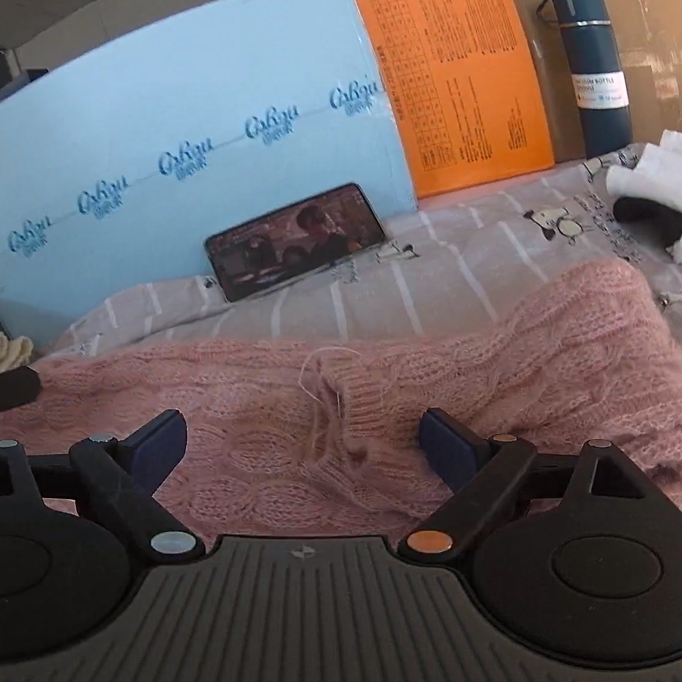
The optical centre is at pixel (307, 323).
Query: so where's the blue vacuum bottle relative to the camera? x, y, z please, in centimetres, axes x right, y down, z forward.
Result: (29.0, -30.5, 29.6)
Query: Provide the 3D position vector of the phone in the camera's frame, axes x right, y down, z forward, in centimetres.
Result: (2.1, -7.5, 39.7)
